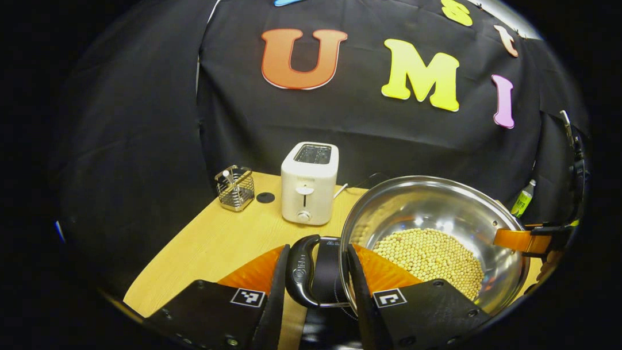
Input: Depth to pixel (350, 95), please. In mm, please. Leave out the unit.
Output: 583
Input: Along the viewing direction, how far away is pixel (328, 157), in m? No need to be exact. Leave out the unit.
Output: 0.44
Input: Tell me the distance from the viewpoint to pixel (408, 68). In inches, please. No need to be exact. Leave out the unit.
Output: 20
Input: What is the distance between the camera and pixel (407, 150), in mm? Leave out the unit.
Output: 635
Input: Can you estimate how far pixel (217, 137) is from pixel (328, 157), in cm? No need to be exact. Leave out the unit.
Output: 50
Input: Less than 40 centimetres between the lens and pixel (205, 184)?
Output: No
